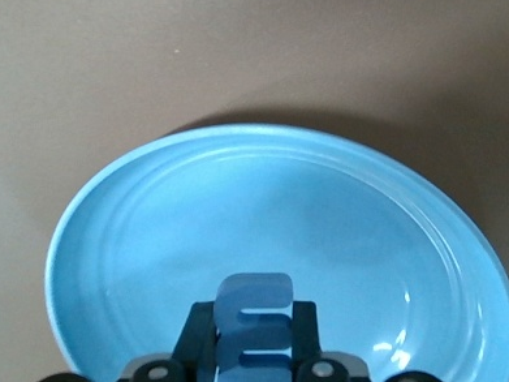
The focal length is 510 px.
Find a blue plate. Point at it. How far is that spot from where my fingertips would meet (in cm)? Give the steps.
Where the fingertips would meet: pixel (252, 331), depth ≈ 16.4 cm
Blue plate: pixel (208, 205), depth ≈ 20.7 cm
Ahead = object depth − fingertip depth = 20.7 − 16.4 = 4.3 cm
Right of the fingertips ≈ -2.0 cm
Down from the fingertips ≈ -3.6 cm
Straight-line distance = √(ahead² + right² + down²) = √(4.3² + (-2.0)² + (-3.6)²) = 6.0 cm
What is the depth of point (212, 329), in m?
0.148
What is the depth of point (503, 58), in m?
0.174
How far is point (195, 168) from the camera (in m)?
0.198
